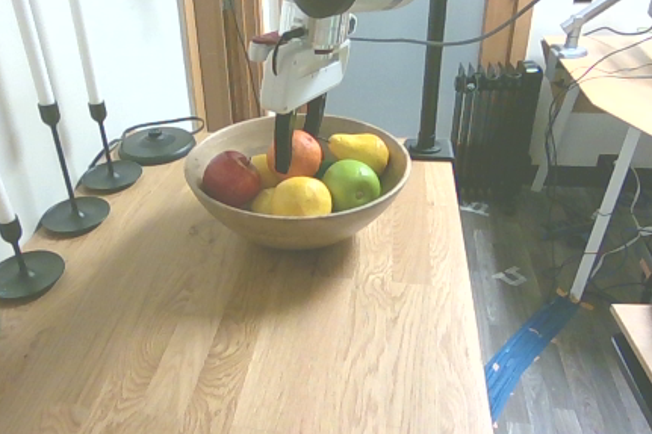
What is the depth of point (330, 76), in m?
0.82
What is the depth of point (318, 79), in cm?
78.6
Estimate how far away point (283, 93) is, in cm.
70.6
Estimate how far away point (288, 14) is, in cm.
73.1
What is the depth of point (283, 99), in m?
0.71
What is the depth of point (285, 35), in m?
0.69
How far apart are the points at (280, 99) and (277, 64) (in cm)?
4.1
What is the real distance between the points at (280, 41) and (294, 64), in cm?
3.2
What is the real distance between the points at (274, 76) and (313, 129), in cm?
17.3
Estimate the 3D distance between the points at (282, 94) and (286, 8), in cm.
11.3
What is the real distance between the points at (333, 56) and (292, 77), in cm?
13.5
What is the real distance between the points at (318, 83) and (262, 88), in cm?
10.6
